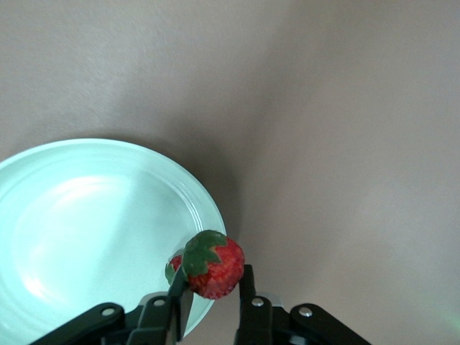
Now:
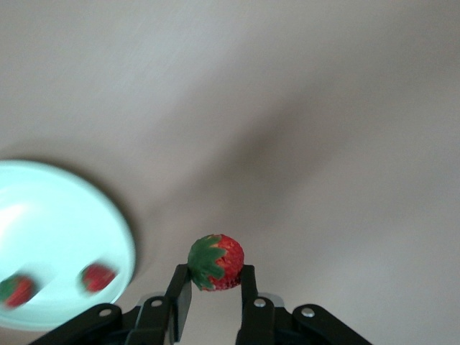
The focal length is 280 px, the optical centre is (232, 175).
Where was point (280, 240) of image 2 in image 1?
[370, 142]
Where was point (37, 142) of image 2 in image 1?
[55, 117]
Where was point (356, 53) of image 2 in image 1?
out of view
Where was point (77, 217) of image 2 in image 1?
[136, 201]
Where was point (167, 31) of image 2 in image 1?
out of view
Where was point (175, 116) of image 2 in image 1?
[212, 23]
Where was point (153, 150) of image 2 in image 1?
[200, 77]
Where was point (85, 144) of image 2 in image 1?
[115, 98]
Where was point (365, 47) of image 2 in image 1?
out of view
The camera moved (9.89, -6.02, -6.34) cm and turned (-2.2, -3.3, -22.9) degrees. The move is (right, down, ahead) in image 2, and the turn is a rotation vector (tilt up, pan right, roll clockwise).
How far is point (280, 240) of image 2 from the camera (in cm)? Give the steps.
Match in image 1: (370, 142)
Lens distortion: small
Without the rotation = (370, 142) rotated by (2.2, 3.3, 22.9) degrees = (395, 192)
Parallax in x = 395 - 280 = 115 px
Pixels from centre = 395 - 232 = 163 px
Depth = (focal length × move right - pixels from centre × move ahead) / parallax = (280 × 9.89 - 163 × (-6.34)) / 115 = (2769.2 - (-1033.42)) / 115 = 3802.62 / 115 = 33.1 cm
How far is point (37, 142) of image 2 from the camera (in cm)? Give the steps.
Match in image 1: (55, 117)
Lens distortion: small
Without the rotation = (55, 117) rotated by (2.2, 3.3, 22.9) degrees = (112, 48)
Parallax in y = 48 - 142 = -94 px
Pixels from centre = 48 - 175 = -127 px
Depth = (focal length × move down - pixels from centre × move ahead) / parallax = (280 × (-6.02) - (-127) × (-6.34)) / (-94) = (-1685.6 - 805.18) / (-94) = -2490.78 / (-94) = 26.5 cm
